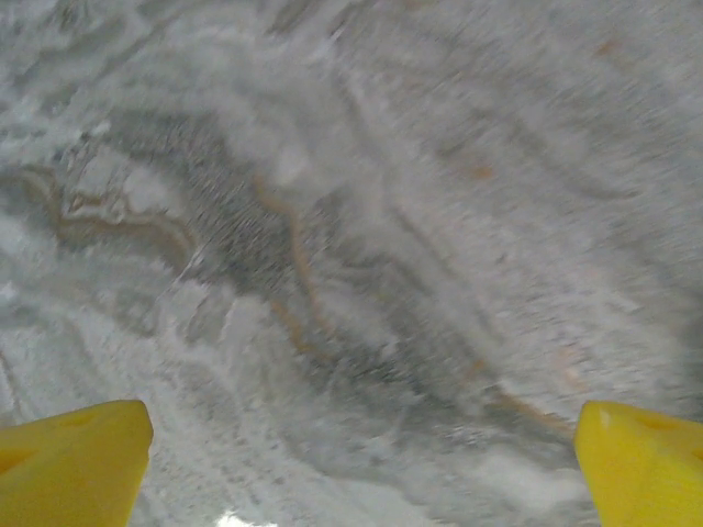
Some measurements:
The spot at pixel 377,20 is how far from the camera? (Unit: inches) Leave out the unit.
6.2
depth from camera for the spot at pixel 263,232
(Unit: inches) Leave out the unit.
6.0
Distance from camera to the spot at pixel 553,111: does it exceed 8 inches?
No
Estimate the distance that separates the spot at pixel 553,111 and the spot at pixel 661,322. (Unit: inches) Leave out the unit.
3.2
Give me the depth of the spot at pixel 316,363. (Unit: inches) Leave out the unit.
5.9
